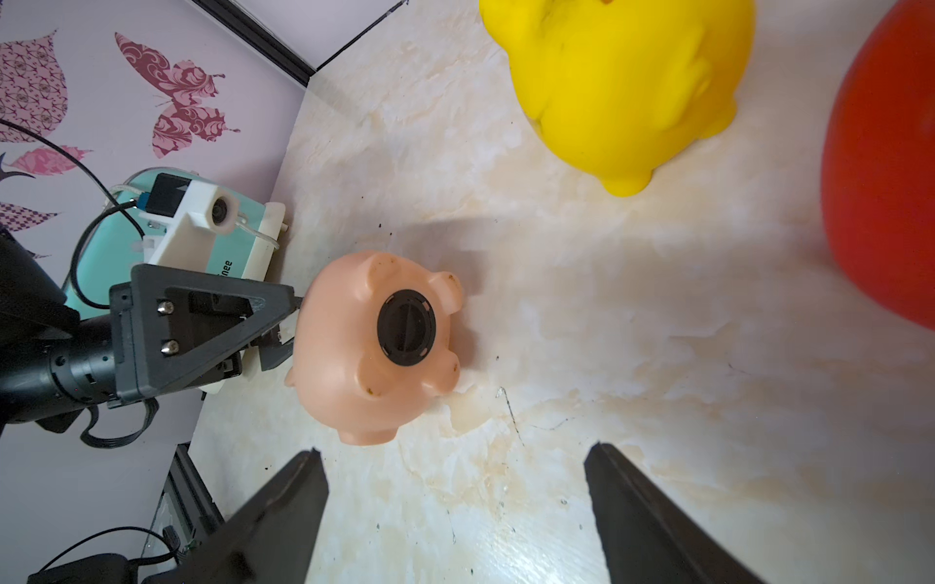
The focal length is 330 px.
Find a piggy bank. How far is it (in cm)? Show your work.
Position in the image: (375, 361)
Edge pixels: (359, 445), (396, 255)
Span in pixels = sqrt((396 - 359)^2 + (445 - 255)^2) = 194 px
Actual span: about 10.7 cm
Distance = focal length * actual span / span in pixels = 330 * 10.7 / 194 = 18.2 cm
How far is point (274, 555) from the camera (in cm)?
7.5
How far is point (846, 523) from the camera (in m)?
0.121
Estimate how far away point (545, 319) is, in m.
0.215
